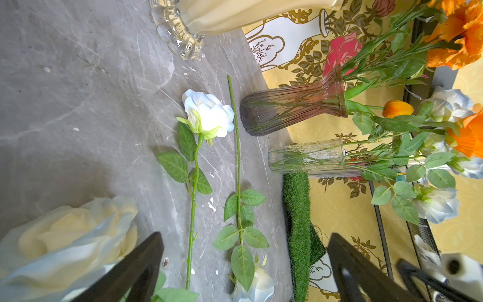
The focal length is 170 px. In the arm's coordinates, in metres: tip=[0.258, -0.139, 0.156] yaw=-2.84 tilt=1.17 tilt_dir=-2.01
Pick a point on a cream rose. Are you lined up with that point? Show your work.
Cream rose: at (65, 235)
Going straight down, the gripper lands at: (138, 225)
Gap right in the picture: about -0.050 m
Gap up in the picture: about 0.001 m
Picture right, in the arm's axes = (cos(yaw), sin(yaw)) = (cos(-2.84), sin(-2.84)) = (-0.955, -0.297)
Picture up, in the arm's axes = (-sin(yaw), cos(yaw)) = (0.297, -0.955)
Move = gap right * picture right + gap up * picture up = -0.050 * (-0.955, -0.297) + 0.001 * (0.297, -0.955) = (0.048, 0.014) m
New position = tip + move = (0.258, -0.139) + (0.048, 0.014) = (0.306, -0.125) m
Distance to move = sqrt(0.048^2 + 0.014^2) = 0.050 m
Lined up (within 0.02 m)? 0.050 >= 0.02, so no
